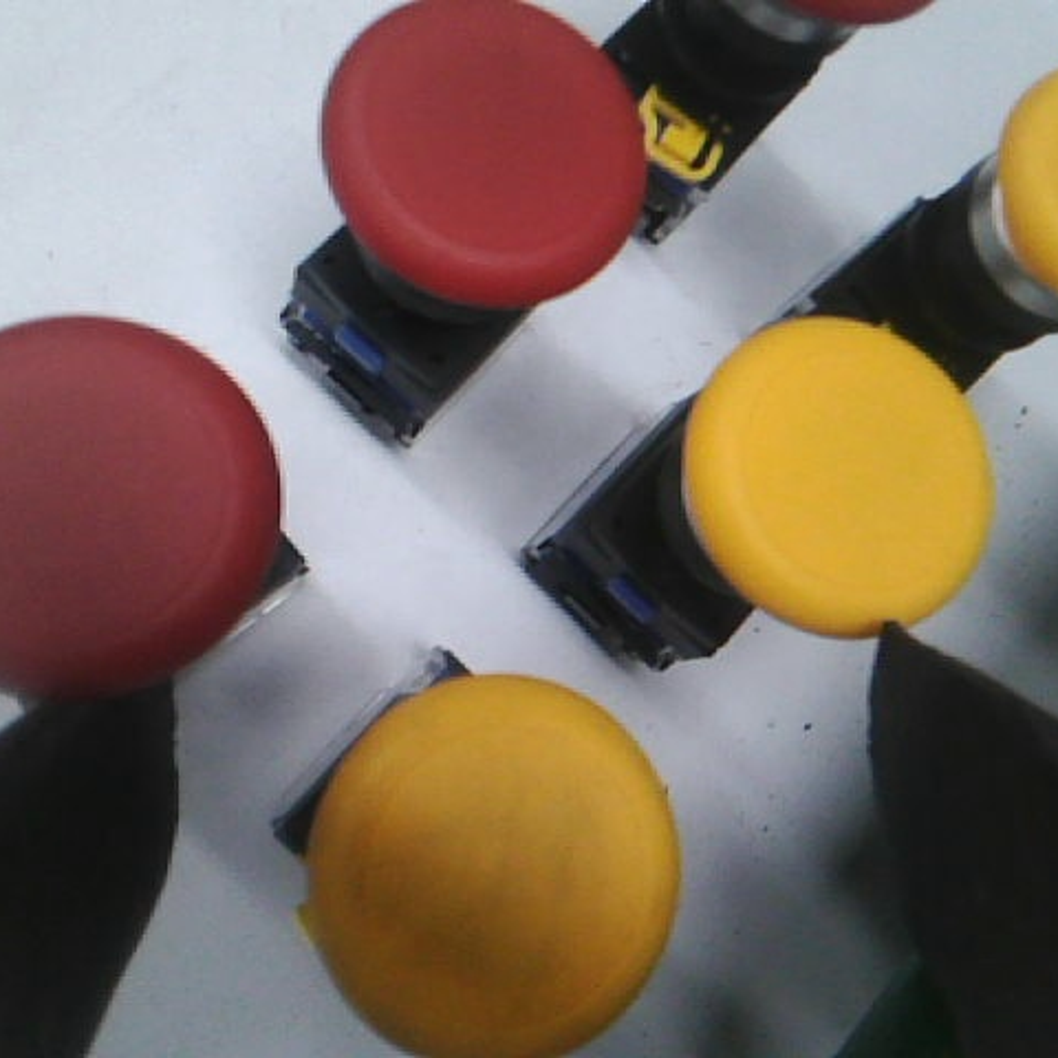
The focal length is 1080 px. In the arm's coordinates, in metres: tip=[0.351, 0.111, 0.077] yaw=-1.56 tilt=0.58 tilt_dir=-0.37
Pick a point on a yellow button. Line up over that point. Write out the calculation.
Yellow button: at (488, 860)
Where the gripper would land: (518, 793)
Offset right in the image ≈ -0.005 m
Offset up in the image ≈ -0.006 m
Image right, in the arm's axes = (cos(yaw), sin(yaw)) = (cos(-1.56), sin(-1.56)) = (0.011, -1.000)
Image up, in the arm's axes = (-sin(yaw), cos(yaw)) = (1.000, 0.011)
Move = offset right · image right + offset up · image up = -0.005 · (0.011, -1.000) + (-0.006) · (1.000, 0.011) = (-0.006, 0.005) m
Target = tip + move = (0.351, 0.111) + (-0.006, 0.005) = (0.345, 0.116) m
Distance to move = √((-0.006)² + 0.005²) = 0.008 m
Already lined up (within 0.02 m)? 0.008 < 0.02, so yes
